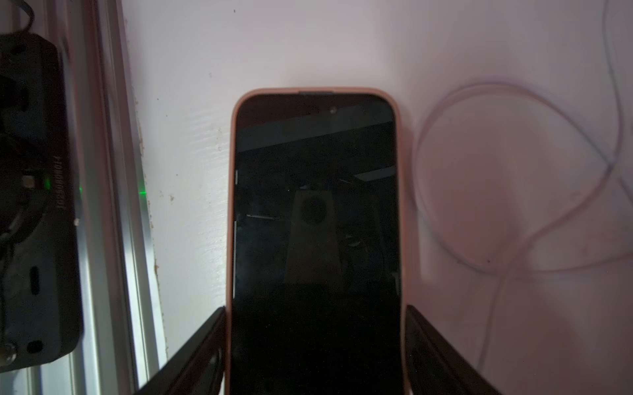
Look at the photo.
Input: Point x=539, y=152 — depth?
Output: 11.6 cm
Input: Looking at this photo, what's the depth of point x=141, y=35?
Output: 15.2 cm
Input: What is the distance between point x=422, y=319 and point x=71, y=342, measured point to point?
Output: 19.5 cm
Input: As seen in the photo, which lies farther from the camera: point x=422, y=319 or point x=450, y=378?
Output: Point x=422, y=319
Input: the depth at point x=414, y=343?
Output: 8.1 cm
